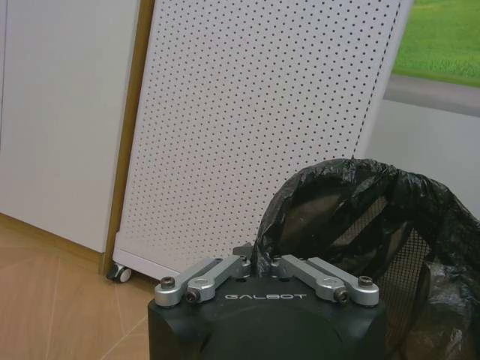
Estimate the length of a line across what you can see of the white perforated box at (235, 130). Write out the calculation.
True span ~ 53.6 cm
Endpoints: (138, 114), (363, 151)
Span in pixels = sqrt((363 - 138)**2 + (151 - 114)**2) = 228 px
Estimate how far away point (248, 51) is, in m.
0.64
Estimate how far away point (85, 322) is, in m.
0.67
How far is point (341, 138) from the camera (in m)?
0.61
